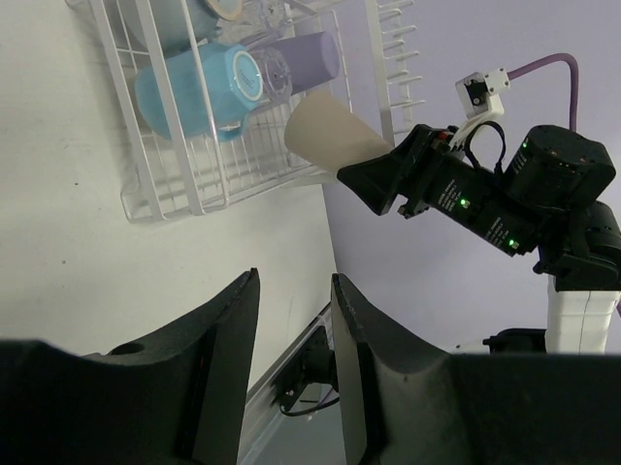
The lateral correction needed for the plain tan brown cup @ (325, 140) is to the right.
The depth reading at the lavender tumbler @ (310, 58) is 49.3cm.
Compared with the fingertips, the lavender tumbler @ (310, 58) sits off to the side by 0.3cm to the right.
